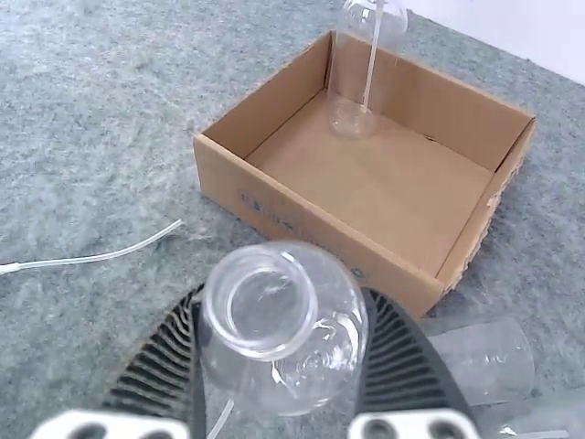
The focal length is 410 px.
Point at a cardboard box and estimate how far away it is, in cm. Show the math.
Location: (274, 206)
Opposite edges: (248, 96), (488, 222)
Apparent size = √((488 − 248)² + (222 − 96)²) = 271 px
Physical size ≈ 16.2 cm
Depth = focal length × physical size / apparent size = 410 × 16.2 / 271 = 24.5 cm
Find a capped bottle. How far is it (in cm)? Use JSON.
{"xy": [366, 54], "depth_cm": 26.2}
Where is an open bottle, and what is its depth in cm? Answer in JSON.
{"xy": [274, 347], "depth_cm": 10.3}
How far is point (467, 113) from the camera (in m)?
0.28
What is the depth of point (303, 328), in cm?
10.5
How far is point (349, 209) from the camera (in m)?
0.27
